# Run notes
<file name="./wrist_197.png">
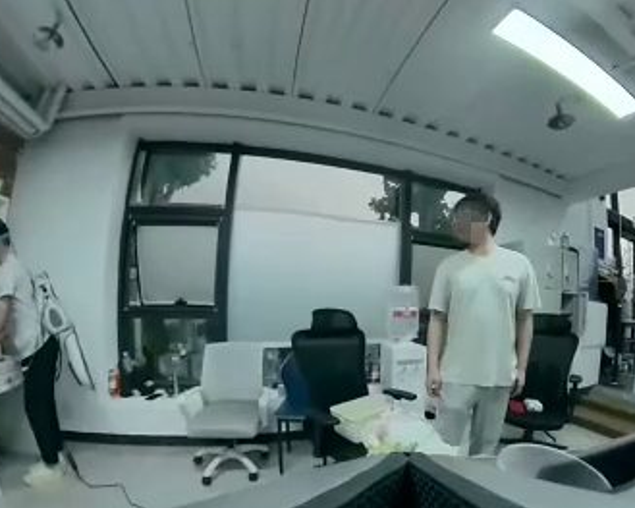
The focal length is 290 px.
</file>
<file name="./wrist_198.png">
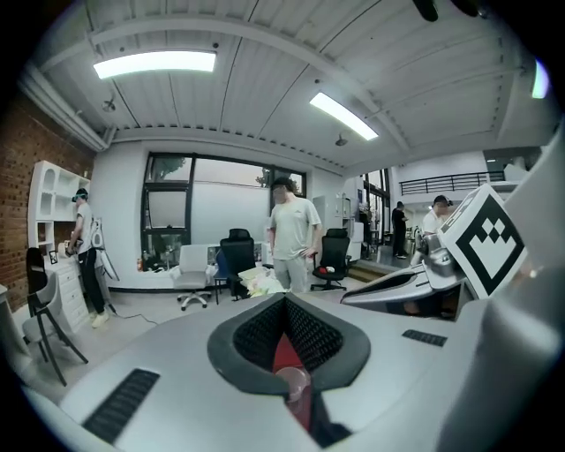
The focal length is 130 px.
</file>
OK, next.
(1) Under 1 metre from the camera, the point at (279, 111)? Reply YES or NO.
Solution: NO
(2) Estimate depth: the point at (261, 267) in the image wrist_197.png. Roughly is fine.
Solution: Roughly 2.7 metres
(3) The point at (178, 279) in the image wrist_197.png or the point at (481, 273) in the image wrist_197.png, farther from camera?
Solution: The point at (178, 279) in the image wrist_197.png
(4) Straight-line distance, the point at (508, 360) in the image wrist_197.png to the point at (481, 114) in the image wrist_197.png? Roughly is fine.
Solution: Roughly 2.2 metres
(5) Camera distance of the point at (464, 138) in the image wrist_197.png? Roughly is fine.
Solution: Roughly 2.7 metres
